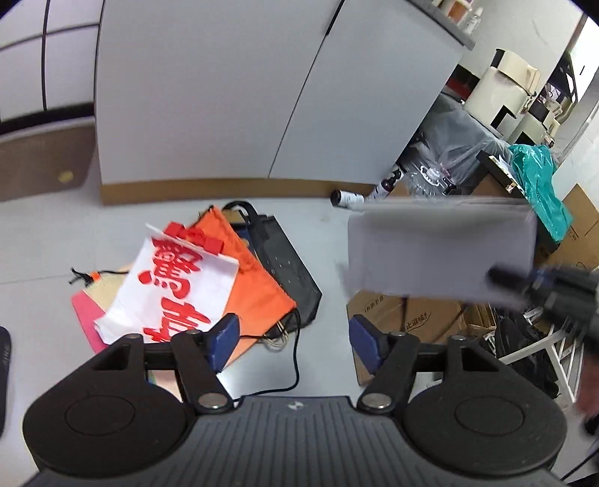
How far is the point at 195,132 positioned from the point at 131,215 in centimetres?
29.4

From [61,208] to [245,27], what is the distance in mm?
697

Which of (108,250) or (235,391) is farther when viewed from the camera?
(108,250)

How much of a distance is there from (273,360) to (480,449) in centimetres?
58.5

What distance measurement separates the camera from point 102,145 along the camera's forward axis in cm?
51.5

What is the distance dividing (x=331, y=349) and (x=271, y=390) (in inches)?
7.35

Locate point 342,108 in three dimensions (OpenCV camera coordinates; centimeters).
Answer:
(12.6, -40.7, 71.2)

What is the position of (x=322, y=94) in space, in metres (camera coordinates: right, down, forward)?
(0.066, -0.414, 0.656)

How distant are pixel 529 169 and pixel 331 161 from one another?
721 mm

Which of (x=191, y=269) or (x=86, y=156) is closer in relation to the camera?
(x=191, y=269)

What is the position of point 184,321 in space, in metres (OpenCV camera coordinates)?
(-0.238, 0.146, 0.534)

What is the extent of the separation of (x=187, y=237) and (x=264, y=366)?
33.3 cm

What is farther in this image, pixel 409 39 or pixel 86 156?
pixel 86 156

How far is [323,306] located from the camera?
0.72m

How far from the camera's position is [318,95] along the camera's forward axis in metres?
0.65

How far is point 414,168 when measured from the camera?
3.300 feet

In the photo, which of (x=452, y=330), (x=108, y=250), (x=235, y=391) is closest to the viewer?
(x=452, y=330)

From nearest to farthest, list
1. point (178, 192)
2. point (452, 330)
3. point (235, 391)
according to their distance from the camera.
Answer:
point (452, 330)
point (235, 391)
point (178, 192)

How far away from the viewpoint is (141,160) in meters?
0.60

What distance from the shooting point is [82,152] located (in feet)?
2.46

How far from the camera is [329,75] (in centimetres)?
60.9

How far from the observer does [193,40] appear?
16.42 inches

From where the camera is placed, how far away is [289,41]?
49.6 centimetres
